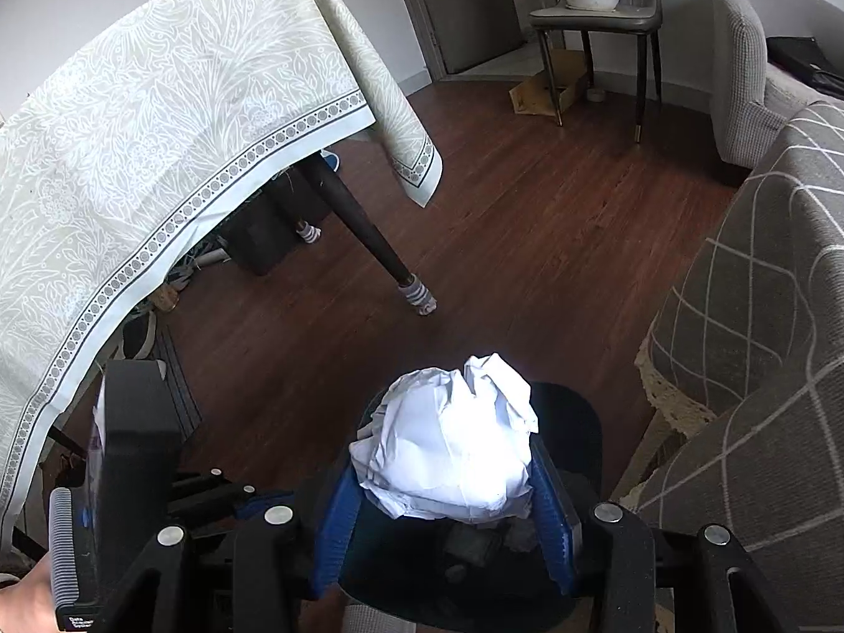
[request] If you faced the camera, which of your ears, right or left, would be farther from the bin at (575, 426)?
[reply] right
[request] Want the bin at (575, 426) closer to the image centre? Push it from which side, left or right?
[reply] right
